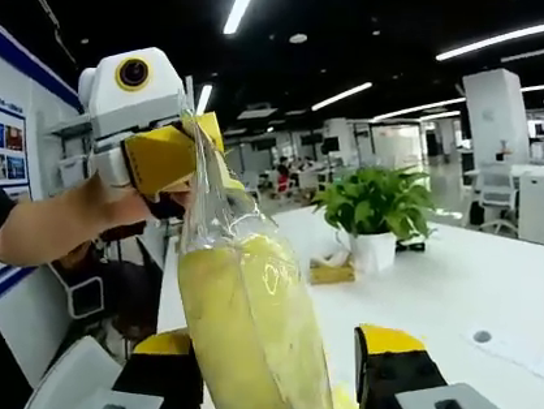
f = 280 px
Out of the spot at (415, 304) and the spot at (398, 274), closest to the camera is the spot at (415, 304).
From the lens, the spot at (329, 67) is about 13 feet away.
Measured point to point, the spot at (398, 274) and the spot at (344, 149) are 17 feet apart.
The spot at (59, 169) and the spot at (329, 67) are 13 feet apart.
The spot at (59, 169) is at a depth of 7 feet.
